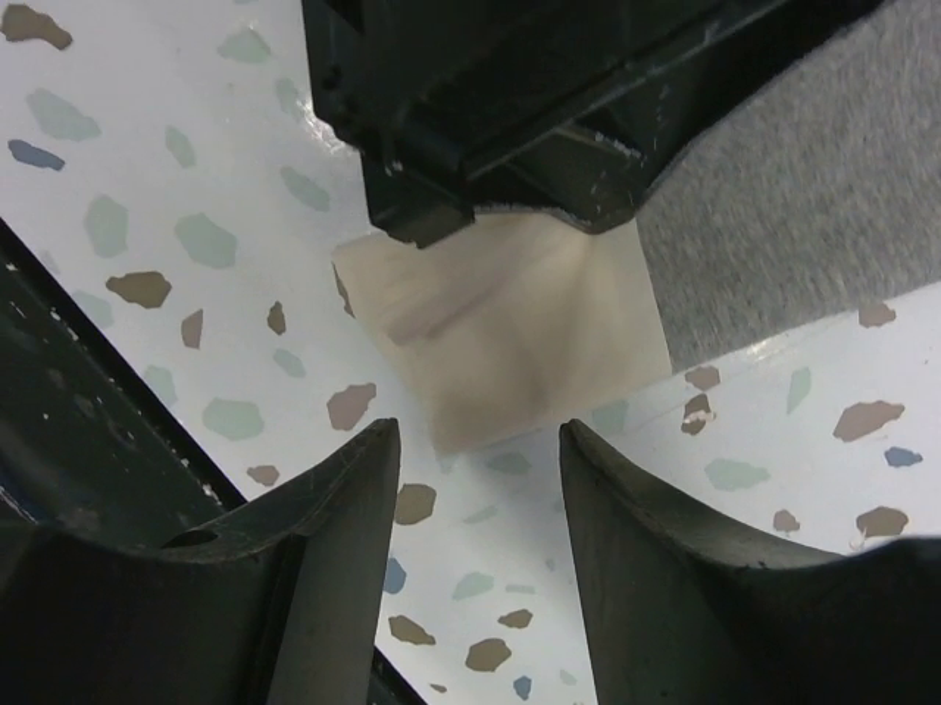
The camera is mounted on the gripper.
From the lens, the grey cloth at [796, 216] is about one hundred fifty millimetres away.
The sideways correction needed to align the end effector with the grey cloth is eighty-four millimetres to the right.
